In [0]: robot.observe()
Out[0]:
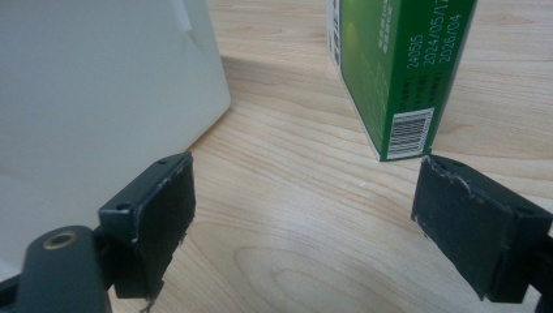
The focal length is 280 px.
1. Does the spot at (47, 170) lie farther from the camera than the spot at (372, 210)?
no
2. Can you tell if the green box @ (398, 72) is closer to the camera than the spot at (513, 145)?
yes
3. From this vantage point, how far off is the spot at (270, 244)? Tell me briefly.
Looks like 5.2 inches.
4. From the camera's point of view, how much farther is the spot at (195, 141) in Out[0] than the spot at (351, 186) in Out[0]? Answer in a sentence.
Depth difference is 1.7 inches.
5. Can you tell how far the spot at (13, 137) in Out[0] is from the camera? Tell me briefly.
About 4.0 inches from the camera.
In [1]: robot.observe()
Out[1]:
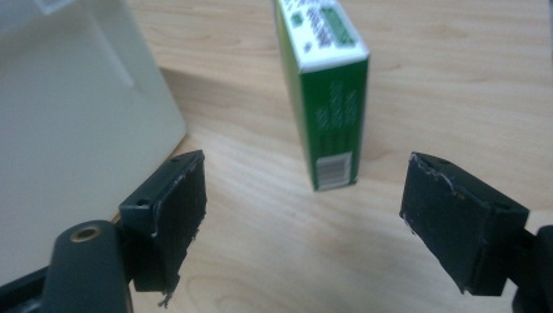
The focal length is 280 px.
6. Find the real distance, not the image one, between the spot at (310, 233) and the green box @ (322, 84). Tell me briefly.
Around 3.5 inches.
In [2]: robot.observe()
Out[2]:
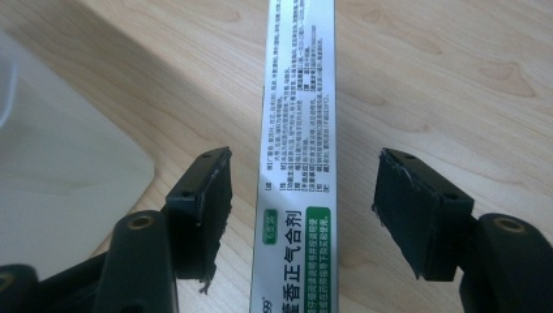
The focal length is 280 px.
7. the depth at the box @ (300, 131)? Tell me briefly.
Looks like 3.3 inches.
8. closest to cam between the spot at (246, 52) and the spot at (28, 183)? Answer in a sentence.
The spot at (28, 183) is closer.
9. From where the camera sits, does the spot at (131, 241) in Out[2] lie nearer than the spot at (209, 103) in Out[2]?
yes
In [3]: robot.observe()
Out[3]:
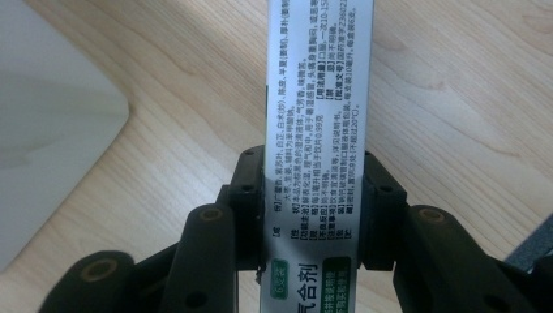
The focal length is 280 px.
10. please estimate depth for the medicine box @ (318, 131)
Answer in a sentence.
I'd say 3.2 inches.
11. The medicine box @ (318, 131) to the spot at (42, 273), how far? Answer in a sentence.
It's about 8.5 inches.
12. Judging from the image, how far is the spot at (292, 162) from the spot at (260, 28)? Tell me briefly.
Roughly 4.6 inches.
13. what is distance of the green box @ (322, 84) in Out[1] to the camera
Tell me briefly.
Somewhere near 4.6 inches.
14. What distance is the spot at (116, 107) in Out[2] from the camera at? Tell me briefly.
Close to 8.5 inches.
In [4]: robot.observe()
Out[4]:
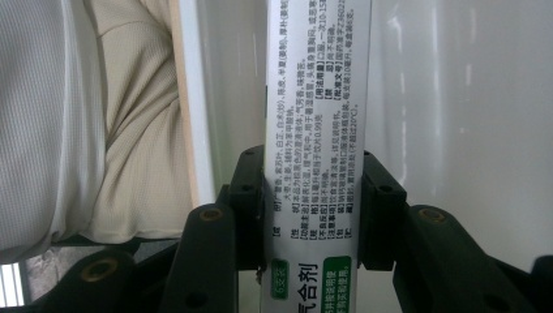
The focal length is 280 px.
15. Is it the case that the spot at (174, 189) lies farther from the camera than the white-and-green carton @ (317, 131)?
yes
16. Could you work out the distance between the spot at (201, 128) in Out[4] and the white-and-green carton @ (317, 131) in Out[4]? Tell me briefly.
2.4 inches or so.
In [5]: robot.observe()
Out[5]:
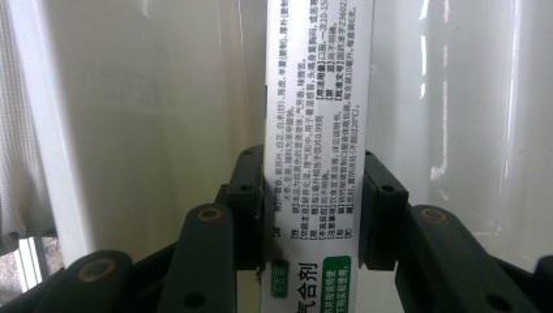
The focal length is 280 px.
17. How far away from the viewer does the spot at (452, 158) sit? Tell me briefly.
About 6.7 inches.
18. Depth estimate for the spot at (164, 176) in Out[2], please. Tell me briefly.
7.9 inches.
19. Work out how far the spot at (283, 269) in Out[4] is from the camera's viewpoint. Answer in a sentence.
The camera is 3.4 inches from the spot at (283, 269) in Out[4].
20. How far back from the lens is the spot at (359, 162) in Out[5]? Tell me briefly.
Around 3.3 inches.
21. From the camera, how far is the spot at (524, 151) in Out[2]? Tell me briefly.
7.3 inches.
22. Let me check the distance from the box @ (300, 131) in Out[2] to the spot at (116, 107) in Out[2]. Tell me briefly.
Around 7.5 inches.
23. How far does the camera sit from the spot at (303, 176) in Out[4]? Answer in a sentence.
The depth is 3.3 inches.
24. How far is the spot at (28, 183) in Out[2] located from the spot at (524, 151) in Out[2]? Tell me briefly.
About 10.7 inches apart.
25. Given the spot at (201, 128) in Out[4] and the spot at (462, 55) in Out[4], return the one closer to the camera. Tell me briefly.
Looks like the spot at (201, 128) in Out[4].
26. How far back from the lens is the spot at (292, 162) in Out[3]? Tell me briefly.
About 3.2 inches.
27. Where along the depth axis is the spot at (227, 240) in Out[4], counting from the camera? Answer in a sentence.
I'd say 2.5 inches.
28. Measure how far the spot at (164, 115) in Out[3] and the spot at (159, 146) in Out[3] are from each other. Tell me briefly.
Close to 0.8 inches.
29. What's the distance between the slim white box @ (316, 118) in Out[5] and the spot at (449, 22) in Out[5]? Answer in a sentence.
I'd say 5.1 inches.
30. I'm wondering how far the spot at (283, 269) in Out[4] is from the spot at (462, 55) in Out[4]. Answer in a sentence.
I get 9.5 inches.
